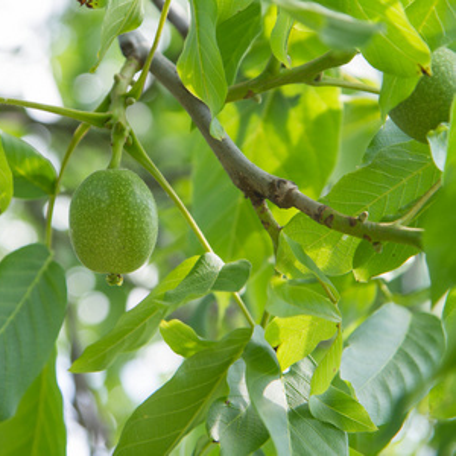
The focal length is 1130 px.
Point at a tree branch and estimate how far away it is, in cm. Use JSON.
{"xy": [254, 172], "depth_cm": 47.3}
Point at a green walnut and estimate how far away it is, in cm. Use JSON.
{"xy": [113, 222], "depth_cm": 47.8}
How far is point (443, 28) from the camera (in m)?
0.444
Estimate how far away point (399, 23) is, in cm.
42.1
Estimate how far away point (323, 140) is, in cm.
60.8
